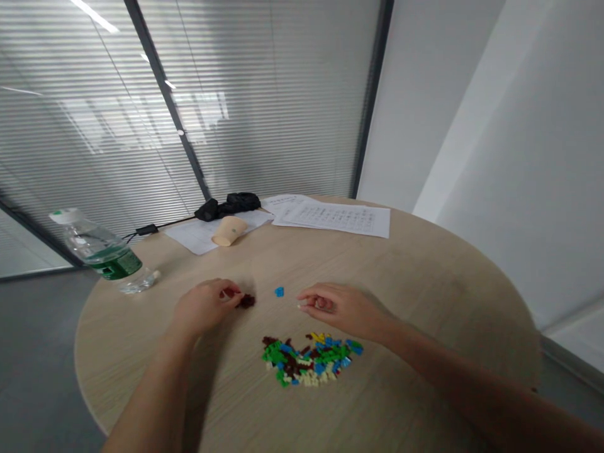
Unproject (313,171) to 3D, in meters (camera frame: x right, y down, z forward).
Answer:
(0.083, -0.563, 1.583)

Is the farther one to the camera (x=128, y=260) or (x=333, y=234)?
(x=333, y=234)

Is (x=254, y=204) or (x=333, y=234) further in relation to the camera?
(x=254, y=204)

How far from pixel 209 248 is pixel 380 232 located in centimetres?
45.6

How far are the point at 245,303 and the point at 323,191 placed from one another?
52.65 inches

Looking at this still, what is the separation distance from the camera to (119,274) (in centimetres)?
30.9

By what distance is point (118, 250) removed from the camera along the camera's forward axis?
0.310 m

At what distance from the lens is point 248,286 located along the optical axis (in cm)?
38.3

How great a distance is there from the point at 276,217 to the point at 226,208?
18.0 centimetres

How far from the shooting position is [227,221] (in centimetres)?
50.9

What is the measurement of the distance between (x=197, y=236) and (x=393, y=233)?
538 mm

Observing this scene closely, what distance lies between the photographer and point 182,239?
1.745ft

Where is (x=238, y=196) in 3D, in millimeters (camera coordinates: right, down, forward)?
(-217, -134, 661)

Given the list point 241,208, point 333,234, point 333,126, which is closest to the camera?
point 333,234

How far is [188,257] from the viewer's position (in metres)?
0.465

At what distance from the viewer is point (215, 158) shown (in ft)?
6.858

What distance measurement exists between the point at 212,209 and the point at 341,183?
3.770 feet

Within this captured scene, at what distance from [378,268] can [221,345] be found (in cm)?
33.6

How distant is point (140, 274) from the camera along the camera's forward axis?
15.73 inches

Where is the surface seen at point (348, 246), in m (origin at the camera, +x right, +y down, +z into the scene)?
(0.111, 0.064, 0.512)

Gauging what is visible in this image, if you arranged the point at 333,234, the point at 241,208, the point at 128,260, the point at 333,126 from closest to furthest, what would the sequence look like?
the point at 128,260 → the point at 333,234 → the point at 241,208 → the point at 333,126

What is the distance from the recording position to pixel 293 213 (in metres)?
0.680
